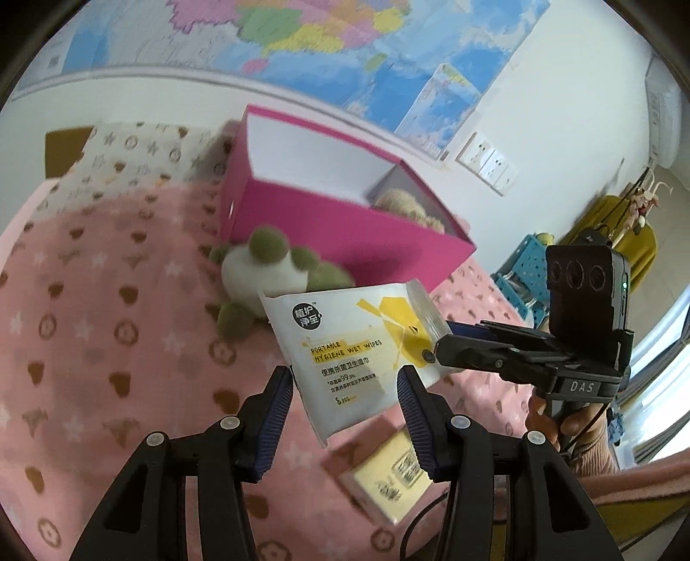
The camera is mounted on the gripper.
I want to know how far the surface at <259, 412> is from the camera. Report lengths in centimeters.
Roughly 8.0 centimeters from the viewpoint.

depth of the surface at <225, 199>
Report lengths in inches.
I'd estimate 9.9 inches.

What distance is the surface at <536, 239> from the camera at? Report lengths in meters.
The surface at <536, 239> sits about 0.830 meters away.

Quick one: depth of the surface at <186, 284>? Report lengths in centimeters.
It's 19.9 centimeters away.

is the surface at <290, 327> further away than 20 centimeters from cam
no

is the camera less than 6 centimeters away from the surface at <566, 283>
no

